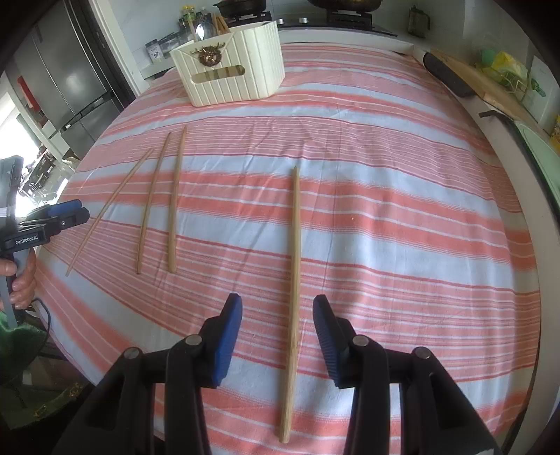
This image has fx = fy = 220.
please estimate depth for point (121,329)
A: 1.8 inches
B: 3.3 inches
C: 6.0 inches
C: 6.0 inches
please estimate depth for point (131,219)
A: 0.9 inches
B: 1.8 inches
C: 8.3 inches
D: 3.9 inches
C: 8.3 inches
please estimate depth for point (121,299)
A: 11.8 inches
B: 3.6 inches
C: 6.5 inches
C: 6.5 inches
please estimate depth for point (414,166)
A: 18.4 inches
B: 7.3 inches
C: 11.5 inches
B: 7.3 inches
